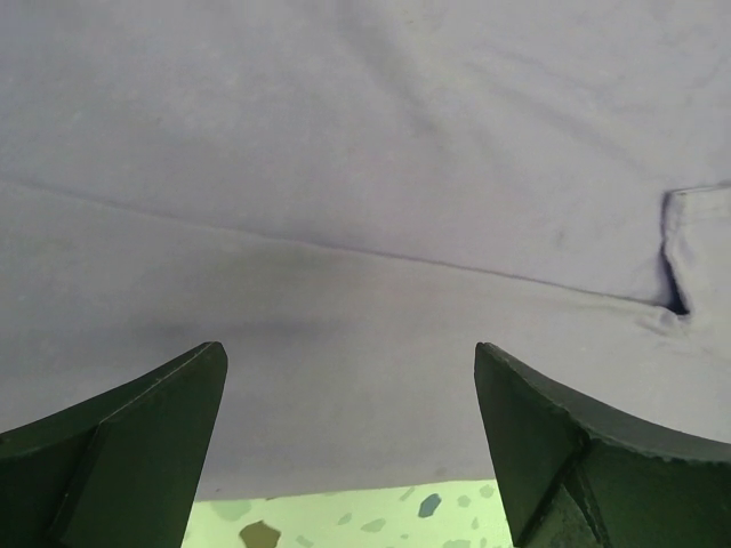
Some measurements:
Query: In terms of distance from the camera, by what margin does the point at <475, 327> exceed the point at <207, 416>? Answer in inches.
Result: Approximately 4.6 inches.
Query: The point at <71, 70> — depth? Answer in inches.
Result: Approximately 6.5 inches.
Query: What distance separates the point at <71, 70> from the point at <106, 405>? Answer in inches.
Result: Approximately 5.6 inches.
